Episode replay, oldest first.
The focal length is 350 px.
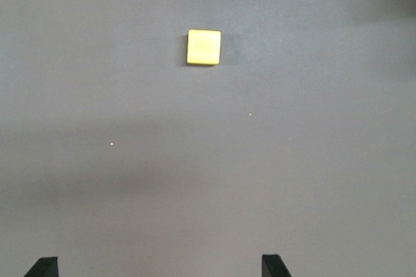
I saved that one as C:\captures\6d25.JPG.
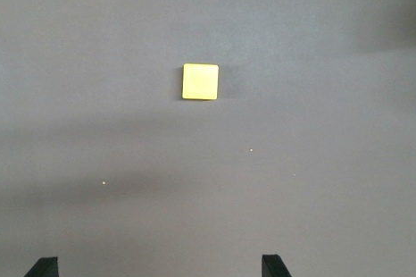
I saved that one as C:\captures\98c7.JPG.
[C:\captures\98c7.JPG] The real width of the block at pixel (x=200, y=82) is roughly 5.3 cm.
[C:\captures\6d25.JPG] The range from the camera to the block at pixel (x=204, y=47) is 53.8 cm.
